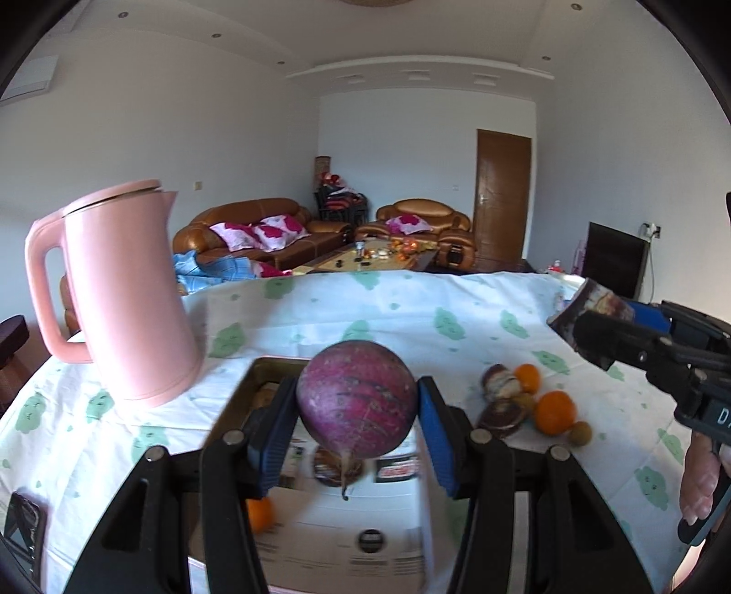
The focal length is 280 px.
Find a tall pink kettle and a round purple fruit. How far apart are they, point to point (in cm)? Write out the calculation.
Tall pink kettle: pixel (119, 302), depth ≈ 19.1 cm
Round purple fruit: pixel (357, 399), depth ≈ 9.2 cm
Gap in the image plane ≈ 22.6 cm
Depth gap = 19.1 - 9.2 = 9.9 cm
Straight-line distance = sqrt(gap in the image plane^2 + depth gap^2) = sqrt(22.6^2 + 9.9^2) = 24.7 cm
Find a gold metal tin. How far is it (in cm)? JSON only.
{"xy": [256, 379], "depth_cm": 25.8}
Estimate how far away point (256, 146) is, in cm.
287.0
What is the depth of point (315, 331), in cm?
37.4
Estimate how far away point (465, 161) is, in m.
3.540
